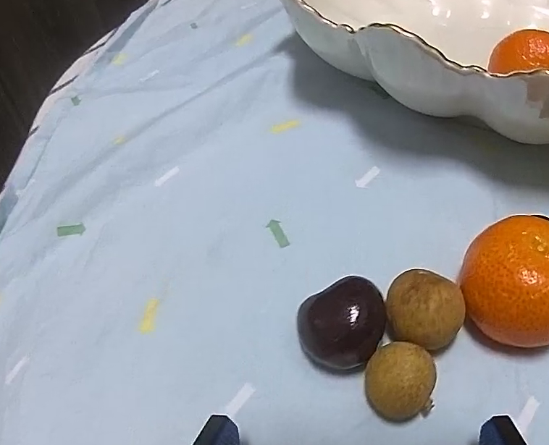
Comparing the point at <410, 332> and the tablecloth at <146, 194>, the more distant object is the tablecloth at <146, 194>.
The point at <484, 258> appears at a camera distance of 12.8 cm.
As the crow flies, the tablecloth at <146, 194> to the point at <416, 178> is 12.5 cm.
The actual distance between the point at <481, 116> and the point at <447, 340> is close to 9.9 cm.
The camera is separated from the point at <163, 229> by 19.3 cm.
